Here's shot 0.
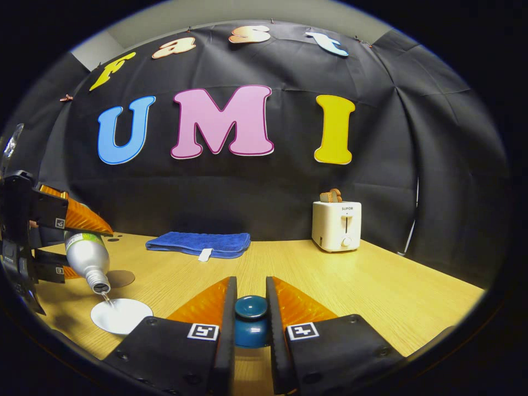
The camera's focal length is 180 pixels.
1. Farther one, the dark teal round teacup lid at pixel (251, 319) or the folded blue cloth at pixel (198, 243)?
folded blue cloth
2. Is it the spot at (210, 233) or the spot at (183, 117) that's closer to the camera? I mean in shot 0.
spot at (183, 117)
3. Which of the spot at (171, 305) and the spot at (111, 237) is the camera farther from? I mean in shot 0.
spot at (111, 237)
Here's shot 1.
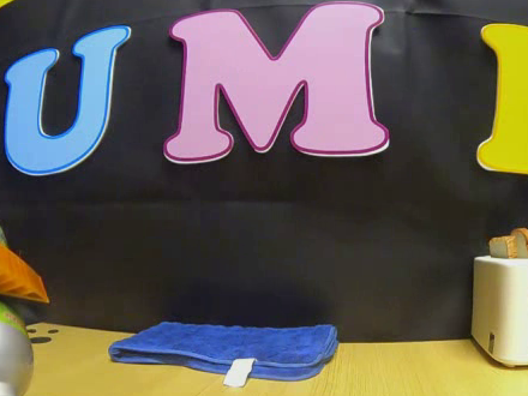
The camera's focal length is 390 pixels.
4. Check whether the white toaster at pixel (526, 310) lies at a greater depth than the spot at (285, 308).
no
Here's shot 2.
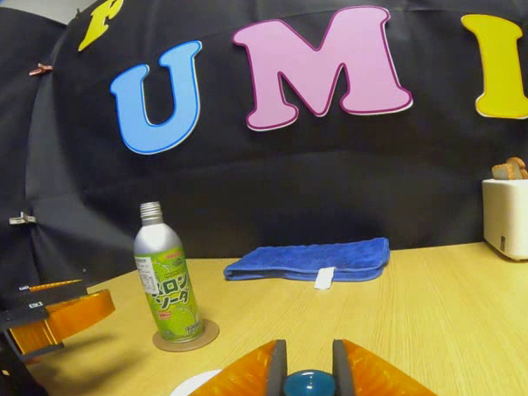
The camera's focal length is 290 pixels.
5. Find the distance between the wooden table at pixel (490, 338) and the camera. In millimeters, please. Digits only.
195
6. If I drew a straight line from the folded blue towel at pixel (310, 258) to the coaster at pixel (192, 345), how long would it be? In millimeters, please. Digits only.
382
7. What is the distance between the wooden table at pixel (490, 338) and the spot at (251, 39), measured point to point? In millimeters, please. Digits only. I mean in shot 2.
801
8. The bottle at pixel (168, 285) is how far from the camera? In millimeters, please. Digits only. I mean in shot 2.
320
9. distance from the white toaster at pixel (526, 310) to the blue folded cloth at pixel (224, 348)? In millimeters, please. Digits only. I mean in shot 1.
474
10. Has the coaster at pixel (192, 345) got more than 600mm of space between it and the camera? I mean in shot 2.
no
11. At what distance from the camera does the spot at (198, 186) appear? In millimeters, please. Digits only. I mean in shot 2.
766
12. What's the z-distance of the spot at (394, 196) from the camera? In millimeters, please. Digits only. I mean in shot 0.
625
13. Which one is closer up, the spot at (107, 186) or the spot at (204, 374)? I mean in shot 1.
spot at (204, 374)
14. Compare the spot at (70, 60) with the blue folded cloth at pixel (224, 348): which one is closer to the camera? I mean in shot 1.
blue folded cloth at pixel (224, 348)
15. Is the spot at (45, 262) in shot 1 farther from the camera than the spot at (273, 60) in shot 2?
yes
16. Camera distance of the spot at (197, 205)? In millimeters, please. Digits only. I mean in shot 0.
659
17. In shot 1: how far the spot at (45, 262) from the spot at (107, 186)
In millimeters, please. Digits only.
261
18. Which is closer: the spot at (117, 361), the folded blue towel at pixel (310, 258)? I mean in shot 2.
spot at (117, 361)
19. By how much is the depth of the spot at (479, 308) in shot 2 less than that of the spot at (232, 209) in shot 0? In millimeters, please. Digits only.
410
